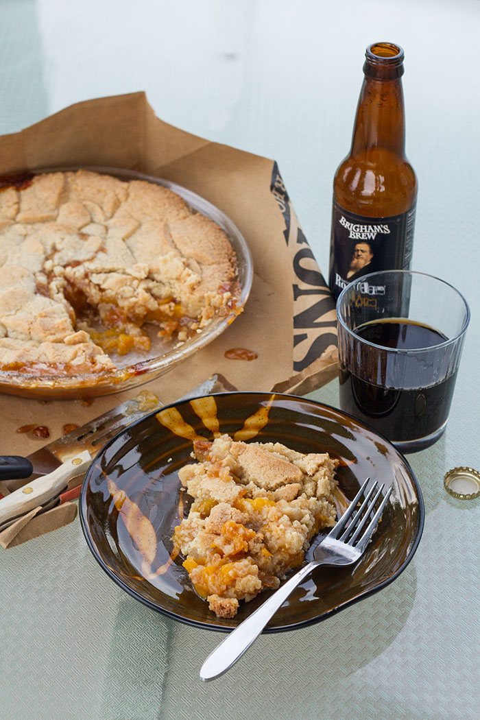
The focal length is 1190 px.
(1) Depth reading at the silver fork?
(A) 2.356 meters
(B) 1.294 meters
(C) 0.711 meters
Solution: (C) 0.711 meters
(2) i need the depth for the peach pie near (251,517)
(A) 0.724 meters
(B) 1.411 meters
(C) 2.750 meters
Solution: (A) 0.724 meters
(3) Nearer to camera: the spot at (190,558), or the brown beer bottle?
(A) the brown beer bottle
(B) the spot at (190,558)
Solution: (B) the spot at (190,558)
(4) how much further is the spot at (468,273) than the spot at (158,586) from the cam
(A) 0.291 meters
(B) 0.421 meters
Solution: (A) 0.291 meters
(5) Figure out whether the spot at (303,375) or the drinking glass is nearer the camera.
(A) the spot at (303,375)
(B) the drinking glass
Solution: (B) the drinking glass
